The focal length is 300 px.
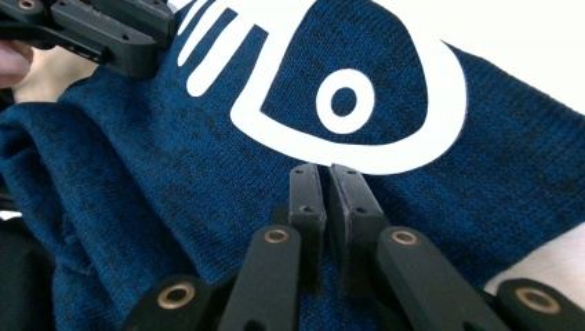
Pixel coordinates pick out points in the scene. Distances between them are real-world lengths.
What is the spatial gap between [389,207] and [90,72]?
0.254 m

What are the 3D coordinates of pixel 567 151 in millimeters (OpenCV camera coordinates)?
(66, -3, 71)

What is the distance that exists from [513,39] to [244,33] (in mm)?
109

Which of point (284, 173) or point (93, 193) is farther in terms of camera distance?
point (93, 193)

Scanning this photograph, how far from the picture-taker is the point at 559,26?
0.107 m

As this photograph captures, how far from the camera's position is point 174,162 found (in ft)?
0.460

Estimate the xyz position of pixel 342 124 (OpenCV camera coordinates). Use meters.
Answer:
(0.017, -0.013, 0.099)

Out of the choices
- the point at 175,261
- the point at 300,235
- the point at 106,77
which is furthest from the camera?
the point at 106,77

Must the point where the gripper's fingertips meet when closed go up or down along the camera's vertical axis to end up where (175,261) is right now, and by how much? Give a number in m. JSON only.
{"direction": "down", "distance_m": 0.033}

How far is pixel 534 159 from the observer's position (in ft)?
0.245

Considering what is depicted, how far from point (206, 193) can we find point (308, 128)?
0.051 metres

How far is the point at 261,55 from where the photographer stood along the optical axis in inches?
4.98

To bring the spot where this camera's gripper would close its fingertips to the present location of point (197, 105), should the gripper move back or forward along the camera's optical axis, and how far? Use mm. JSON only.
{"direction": "forward", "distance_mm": 32}

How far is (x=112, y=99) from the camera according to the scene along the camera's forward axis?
17.5 cm

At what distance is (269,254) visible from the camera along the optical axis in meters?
0.060

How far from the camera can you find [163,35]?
183 mm

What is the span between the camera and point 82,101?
0.180 m

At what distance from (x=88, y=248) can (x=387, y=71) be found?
136mm

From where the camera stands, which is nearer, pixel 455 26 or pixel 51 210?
pixel 455 26

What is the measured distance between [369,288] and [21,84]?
0.357 m

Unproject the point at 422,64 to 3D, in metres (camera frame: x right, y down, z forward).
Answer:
(0.040, -0.031, 0.092)

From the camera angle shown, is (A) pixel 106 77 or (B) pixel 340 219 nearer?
(B) pixel 340 219

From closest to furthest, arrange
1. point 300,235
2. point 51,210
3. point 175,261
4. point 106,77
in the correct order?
point 300,235, point 175,261, point 51,210, point 106,77

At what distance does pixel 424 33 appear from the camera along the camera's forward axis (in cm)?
9.4

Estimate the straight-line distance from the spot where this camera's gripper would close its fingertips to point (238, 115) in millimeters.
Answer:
44

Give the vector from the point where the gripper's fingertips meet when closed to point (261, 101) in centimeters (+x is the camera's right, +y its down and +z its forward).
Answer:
(-2.1, -3.2, 0.7)

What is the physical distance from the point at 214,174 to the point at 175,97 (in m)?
0.062
